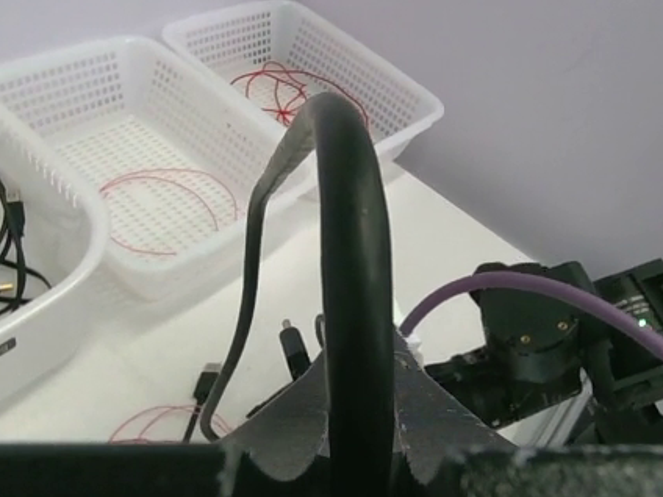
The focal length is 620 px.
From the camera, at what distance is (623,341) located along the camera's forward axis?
0.374 meters

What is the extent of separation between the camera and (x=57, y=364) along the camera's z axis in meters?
0.595

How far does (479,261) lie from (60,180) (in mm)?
527

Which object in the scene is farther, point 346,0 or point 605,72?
point 346,0

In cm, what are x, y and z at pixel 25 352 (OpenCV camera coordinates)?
(-25.7, 8.8, 53.1)

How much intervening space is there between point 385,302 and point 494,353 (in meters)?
0.310

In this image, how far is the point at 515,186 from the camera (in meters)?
0.906

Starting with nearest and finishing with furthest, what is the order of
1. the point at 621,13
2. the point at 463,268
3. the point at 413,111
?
1. the point at 621,13
2. the point at 463,268
3. the point at 413,111

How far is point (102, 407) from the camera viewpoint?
0.587 meters

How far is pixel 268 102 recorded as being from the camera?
96.0 centimetres

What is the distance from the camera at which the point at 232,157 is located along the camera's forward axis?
80.2 centimetres

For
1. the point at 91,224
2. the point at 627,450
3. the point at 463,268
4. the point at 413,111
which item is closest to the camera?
the point at 627,450

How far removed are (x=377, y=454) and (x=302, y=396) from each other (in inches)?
0.82

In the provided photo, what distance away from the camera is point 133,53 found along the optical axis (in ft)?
2.714

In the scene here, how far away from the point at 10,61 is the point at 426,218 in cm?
55.2

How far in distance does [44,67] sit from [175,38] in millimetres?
189

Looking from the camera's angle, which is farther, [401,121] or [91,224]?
[401,121]

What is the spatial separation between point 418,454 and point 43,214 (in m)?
0.633

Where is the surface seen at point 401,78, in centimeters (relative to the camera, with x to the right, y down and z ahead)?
(10.5, -25.3, 91.6)

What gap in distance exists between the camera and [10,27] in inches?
28.07

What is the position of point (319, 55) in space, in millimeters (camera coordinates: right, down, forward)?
(-17, -309, 996)

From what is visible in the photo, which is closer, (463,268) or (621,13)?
(621,13)

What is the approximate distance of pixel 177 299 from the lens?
0.688 m
